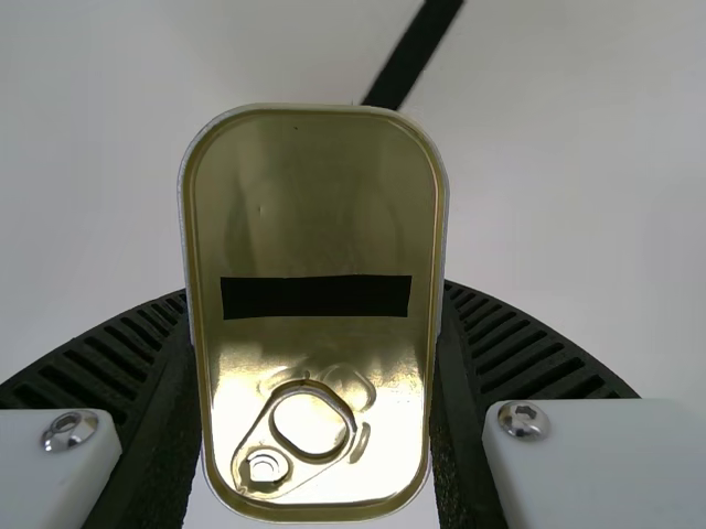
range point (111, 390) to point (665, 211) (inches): 11.7
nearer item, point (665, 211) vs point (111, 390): point (111, 390)
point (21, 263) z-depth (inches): 9.4
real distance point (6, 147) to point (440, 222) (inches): 9.9
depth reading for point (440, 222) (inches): 3.5
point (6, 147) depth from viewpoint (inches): 9.0
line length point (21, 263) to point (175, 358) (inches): 8.5
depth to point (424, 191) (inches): 3.5
